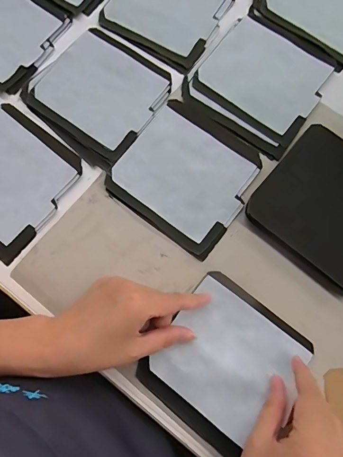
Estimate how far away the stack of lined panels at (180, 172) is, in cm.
39.7
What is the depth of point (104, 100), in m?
0.417
